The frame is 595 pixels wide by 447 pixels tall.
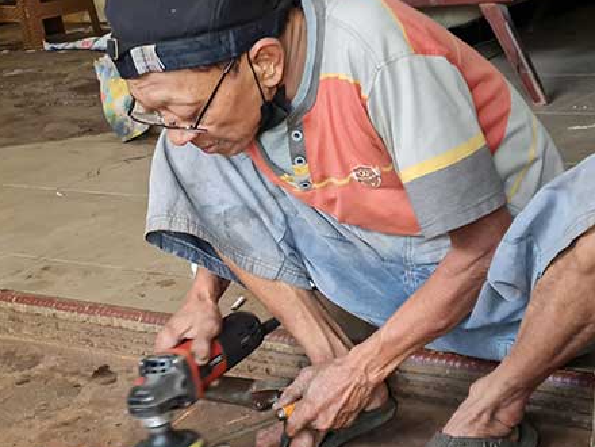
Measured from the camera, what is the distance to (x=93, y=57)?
8.37m

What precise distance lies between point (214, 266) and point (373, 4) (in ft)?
2.62

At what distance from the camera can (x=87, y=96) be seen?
22.5 ft

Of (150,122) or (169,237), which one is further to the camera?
(169,237)

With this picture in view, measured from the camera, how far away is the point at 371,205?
229 cm

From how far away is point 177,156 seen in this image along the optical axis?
2.59 m

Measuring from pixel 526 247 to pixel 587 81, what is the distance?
10.9 feet

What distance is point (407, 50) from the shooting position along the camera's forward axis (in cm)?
206

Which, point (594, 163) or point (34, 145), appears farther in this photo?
point (34, 145)

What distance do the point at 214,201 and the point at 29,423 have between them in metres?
0.78

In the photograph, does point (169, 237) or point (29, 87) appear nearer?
point (169, 237)

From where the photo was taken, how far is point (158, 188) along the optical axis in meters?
2.59

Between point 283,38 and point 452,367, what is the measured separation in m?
0.97

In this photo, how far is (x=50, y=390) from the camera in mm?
3077

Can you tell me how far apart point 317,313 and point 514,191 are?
573mm

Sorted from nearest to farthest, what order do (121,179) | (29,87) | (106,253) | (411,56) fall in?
(411,56)
(106,253)
(121,179)
(29,87)

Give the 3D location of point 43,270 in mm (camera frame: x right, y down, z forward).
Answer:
(-803, 148, 3748)

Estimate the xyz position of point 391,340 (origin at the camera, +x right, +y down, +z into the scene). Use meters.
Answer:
(0.18, 0.23, 2.28)

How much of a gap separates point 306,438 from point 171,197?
23.3 inches

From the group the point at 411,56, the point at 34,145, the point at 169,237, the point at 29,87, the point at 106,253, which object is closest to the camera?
the point at 411,56

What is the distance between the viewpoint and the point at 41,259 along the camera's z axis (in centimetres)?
386

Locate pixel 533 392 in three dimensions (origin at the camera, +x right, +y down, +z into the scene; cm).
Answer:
(49, 35, 244)

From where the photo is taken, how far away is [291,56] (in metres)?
2.14
